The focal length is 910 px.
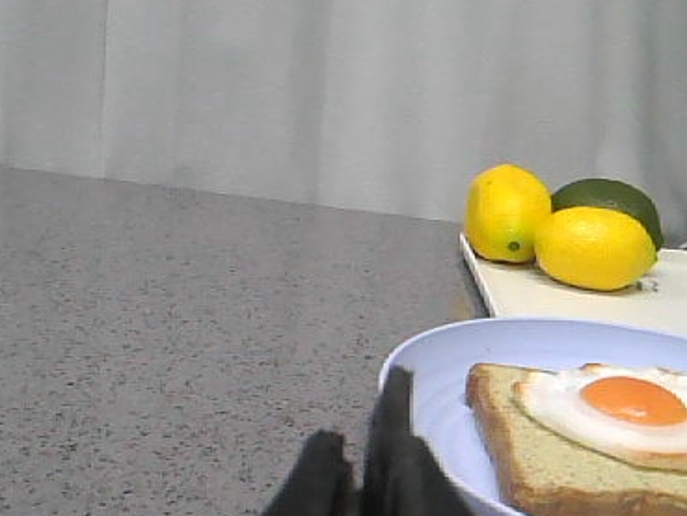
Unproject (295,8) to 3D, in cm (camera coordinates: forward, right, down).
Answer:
(74.4, -3.8, -20.0)

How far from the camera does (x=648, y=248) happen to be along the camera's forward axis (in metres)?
0.614

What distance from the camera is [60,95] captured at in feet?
2.505

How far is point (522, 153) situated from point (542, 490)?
520mm

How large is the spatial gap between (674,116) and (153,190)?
43.7 centimetres

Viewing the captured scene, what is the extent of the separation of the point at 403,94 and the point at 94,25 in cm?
25.4

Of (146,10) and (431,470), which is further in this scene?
(146,10)

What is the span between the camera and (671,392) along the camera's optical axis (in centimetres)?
35.3

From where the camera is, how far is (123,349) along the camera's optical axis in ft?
1.426

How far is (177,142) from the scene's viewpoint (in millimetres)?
776

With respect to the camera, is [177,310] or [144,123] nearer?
[177,310]

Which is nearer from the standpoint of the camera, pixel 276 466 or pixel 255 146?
pixel 276 466

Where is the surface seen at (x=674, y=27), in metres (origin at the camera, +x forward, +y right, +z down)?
(0.739, 0.268, -0.186)

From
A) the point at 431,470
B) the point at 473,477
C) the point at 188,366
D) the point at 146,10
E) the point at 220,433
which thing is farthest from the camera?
the point at 146,10

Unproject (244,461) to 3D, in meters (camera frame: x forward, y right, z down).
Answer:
(0.341, -0.037, 0.076)

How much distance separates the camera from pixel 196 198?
30.08 inches

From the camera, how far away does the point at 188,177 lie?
786mm

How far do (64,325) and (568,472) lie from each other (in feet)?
0.871

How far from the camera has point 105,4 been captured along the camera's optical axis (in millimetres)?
742

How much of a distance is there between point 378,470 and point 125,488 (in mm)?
220

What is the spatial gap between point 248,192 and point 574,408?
49.2 centimetres

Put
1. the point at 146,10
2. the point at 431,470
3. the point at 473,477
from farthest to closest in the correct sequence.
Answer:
the point at 146,10 → the point at 473,477 → the point at 431,470

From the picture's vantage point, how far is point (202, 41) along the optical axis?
2.462ft
